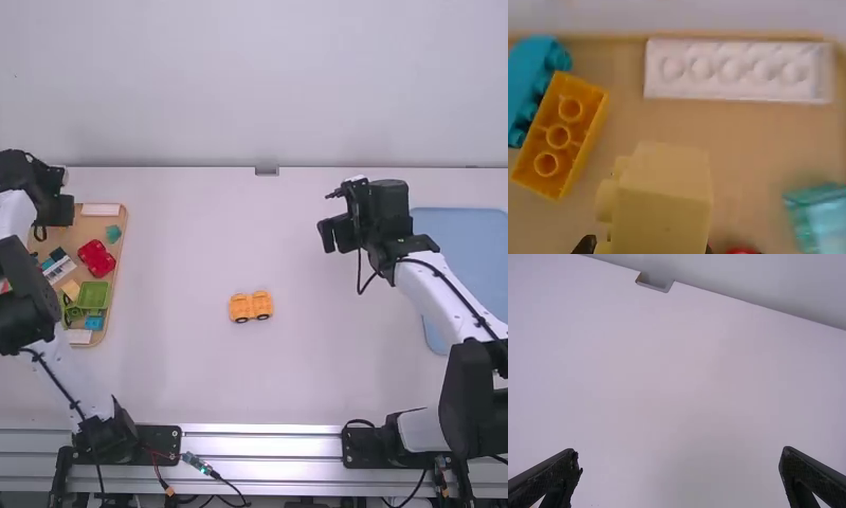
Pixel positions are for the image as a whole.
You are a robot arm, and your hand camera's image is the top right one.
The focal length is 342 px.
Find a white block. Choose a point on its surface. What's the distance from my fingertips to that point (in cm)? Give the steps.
Where the fingertips would meet: pixel (637, 253), depth: about 9.5 cm
White block: pixel (736, 72), depth: about 17.7 cm
Ahead = object depth - fingertip depth = 17.7 - 9.5 = 8.2 cm
Right of the fingertips: about 5.2 cm
Down from the fingertips: about -6.5 cm
Distance = sqrt(ahead^2 + right^2 + down^2) = sqrt(8.2^2 + 5.2^2 + (-6.5)^2) = 11.7 cm
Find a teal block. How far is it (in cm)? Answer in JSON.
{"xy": [831, 225], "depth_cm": 15.4}
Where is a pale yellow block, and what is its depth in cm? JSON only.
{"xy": [659, 253], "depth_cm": 7.4}
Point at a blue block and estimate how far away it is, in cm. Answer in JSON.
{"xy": [512, 97], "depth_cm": 17.2}
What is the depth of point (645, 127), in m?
0.195
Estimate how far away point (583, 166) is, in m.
0.196
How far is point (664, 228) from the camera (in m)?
0.072
